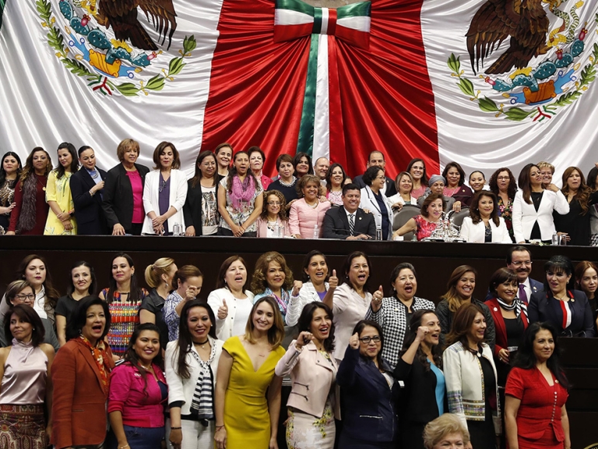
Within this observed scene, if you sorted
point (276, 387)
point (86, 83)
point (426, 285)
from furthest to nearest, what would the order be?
point (86, 83), point (426, 285), point (276, 387)

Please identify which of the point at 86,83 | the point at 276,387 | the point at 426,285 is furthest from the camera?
the point at 86,83

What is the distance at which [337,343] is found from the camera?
5.50 meters

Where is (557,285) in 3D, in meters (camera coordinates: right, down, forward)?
(1.69, 0.40, 5.86)

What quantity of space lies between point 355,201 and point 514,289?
1709 millimetres

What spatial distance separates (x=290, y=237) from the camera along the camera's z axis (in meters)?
6.98

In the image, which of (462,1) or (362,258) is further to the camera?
(462,1)

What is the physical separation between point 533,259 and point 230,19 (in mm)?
4856

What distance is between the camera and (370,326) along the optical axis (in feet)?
16.3

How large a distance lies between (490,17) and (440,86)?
1.01 m

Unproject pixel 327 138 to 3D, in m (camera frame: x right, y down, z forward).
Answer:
(0.31, -0.95, 9.94)

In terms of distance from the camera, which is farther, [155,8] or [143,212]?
[155,8]

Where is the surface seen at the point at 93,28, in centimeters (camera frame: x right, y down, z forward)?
(-221, -210, 974)

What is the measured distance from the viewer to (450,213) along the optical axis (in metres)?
7.44

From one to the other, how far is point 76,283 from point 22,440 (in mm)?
1121

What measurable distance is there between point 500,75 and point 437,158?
1.26 meters

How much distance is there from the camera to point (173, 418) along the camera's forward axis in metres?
4.87

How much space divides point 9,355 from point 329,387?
1.76 m

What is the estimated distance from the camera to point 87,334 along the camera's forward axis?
16.3 feet

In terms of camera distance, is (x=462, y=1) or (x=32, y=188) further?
(x=462, y=1)

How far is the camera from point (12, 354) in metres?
4.97

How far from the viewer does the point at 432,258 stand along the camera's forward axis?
6.76 meters

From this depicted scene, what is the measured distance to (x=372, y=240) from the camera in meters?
6.81
